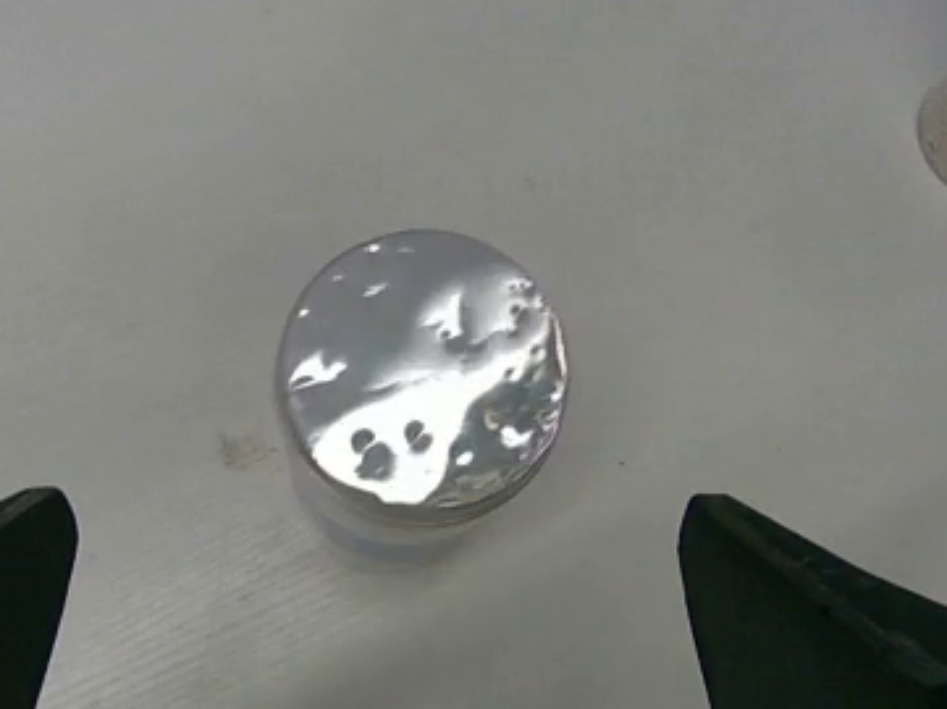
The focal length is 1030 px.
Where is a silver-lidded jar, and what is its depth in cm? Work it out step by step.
Location: (421, 347)
Endpoints: (326, 269), (504, 503)
Size in the image = √((504 − 326)² + (503 − 269)²) = 294 px
Physical size ≈ 5.6 cm
Distance = focal length × physical size ÷ size in the image = 1030 × 5.6 ÷ 294 = 19.6 cm
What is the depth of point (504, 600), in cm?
33.1
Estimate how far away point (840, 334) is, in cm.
36.4
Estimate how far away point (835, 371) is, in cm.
36.0
